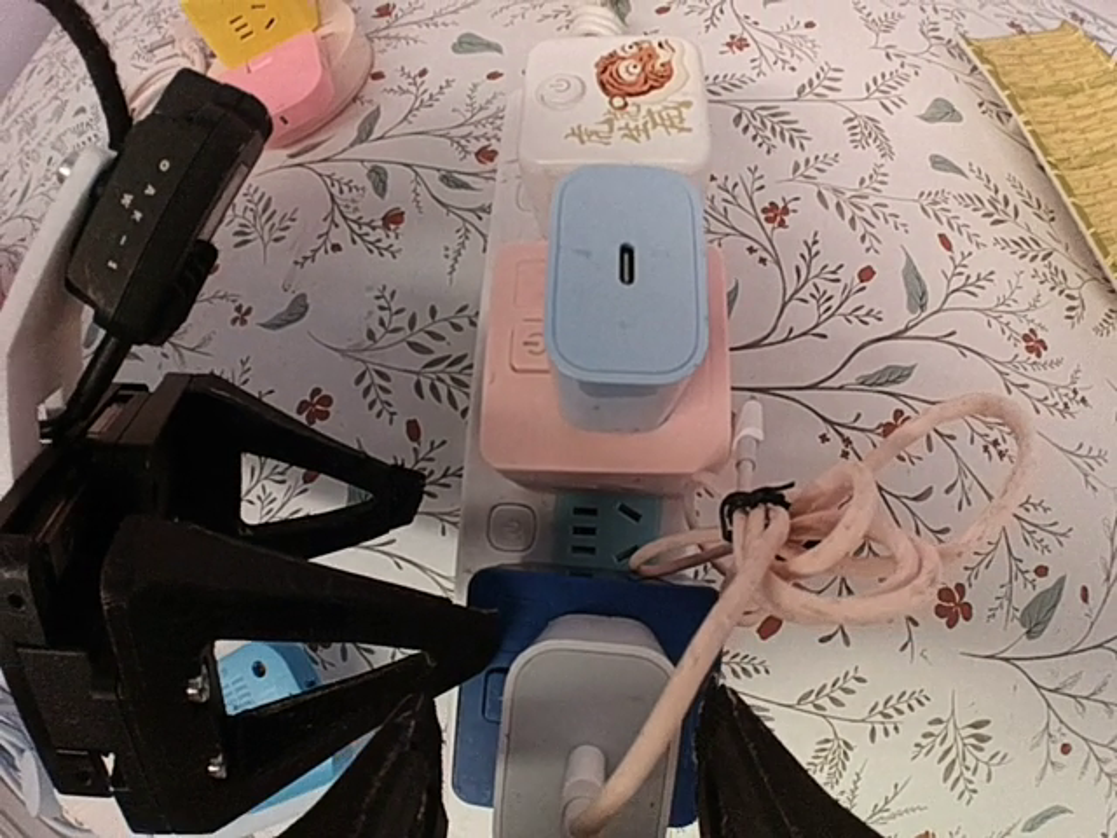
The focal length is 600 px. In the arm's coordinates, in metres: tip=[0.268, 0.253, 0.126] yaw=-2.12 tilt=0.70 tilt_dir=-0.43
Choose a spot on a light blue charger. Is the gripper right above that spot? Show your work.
Light blue charger: pixel (625, 322)
Where the gripper would land: (573, 710)
Error right in the image ≈ 0.013 m
Error up in the image ≈ 0.065 m
Image right, in the arm's axes = (cos(yaw), sin(yaw)) = (cos(-2.12), sin(-2.12)) = (-0.522, -0.853)
Image up, in the arm's axes = (-sin(yaw), cos(yaw)) = (0.853, -0.522)
Move = error right × image right + error up × image up = 0.013 × (-0.522, -0.853) + 0.065 × (0.853, -0.522) = (0.049, -0.045) m
New position = tip + move = (0.268, 0.253) + (0.049, -0.045) = (0.317, 0.208) m
Length of the move = √(0.049² + (-0.045)²) = 0.067 m
Lined up (within 0.02 m)? 0.067 ≥ 0.02, so no
